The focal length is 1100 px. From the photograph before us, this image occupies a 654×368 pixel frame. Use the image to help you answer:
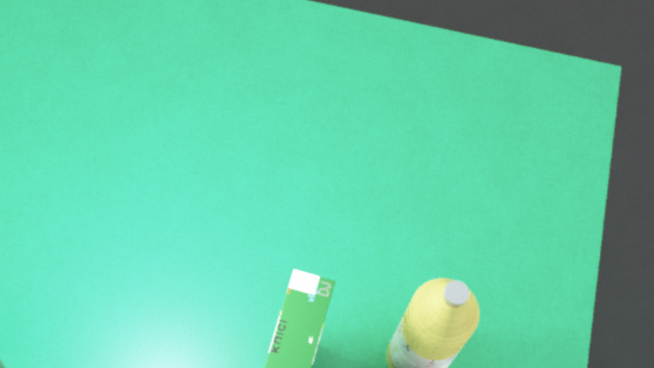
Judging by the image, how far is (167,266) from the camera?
1.633m

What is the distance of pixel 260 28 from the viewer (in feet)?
5.930

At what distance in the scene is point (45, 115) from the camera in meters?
1.715

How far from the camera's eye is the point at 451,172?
1732mm

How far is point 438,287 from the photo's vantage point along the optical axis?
1365mm

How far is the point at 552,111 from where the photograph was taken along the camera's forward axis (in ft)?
5.870

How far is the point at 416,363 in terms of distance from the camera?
1.483m

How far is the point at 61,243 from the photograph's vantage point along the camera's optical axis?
1.634 metres

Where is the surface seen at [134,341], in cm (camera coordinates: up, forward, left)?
(-22.8, 158.4, 27.9)

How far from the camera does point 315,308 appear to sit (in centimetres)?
131.9
